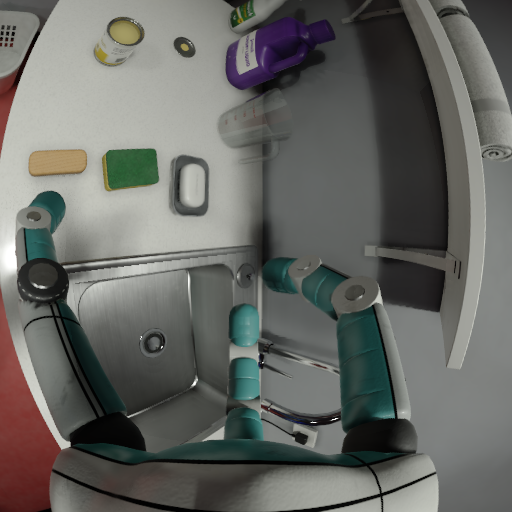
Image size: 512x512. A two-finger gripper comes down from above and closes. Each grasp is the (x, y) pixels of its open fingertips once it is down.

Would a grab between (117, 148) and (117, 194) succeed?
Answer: Yes

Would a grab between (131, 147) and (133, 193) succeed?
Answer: Yes

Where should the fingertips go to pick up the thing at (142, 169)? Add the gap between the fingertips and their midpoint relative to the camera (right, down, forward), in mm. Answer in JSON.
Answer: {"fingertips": [[126, 146], [131, 194]], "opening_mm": 86, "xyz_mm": [-220, -148, 362]}

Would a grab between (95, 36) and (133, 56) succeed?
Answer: Yes

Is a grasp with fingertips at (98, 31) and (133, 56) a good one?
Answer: Yes

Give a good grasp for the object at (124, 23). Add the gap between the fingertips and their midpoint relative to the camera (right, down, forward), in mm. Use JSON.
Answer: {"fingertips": [[97, 33], [136, 52]], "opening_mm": 90, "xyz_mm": [-246, -379, 260]}

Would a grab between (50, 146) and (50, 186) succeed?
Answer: Yes

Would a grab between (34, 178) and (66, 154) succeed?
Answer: No

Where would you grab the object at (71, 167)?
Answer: [[56, 184], [57, 147]]

